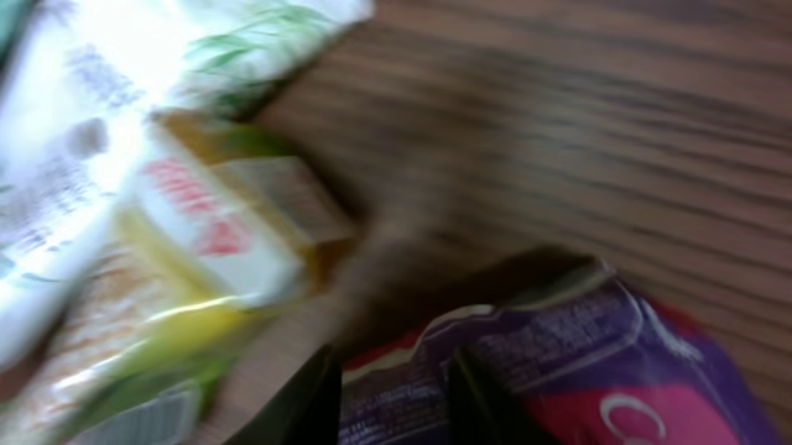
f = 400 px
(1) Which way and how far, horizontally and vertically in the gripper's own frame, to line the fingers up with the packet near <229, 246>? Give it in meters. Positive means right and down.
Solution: -0.038, -0.027
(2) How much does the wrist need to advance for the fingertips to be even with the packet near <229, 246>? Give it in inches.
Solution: 0.4
